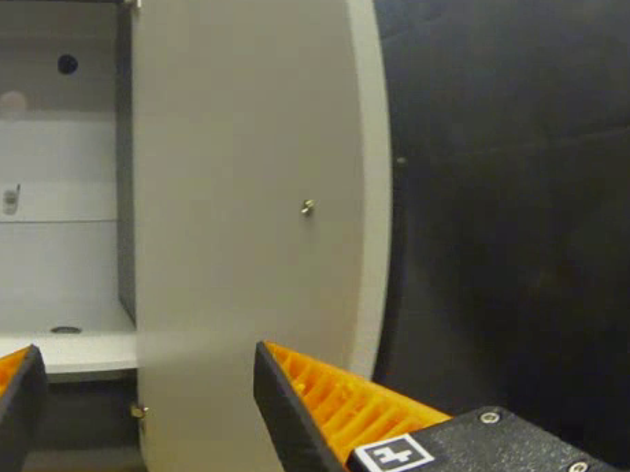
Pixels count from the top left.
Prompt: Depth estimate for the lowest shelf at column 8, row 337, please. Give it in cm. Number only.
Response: 45.9

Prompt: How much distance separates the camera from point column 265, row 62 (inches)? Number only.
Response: 8.5

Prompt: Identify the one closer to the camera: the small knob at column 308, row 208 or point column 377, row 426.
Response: point column 377, row 426

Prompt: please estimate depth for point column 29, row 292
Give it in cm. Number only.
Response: 60.9

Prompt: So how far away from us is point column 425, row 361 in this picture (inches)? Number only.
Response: 41.2

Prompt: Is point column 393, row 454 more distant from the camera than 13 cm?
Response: nope

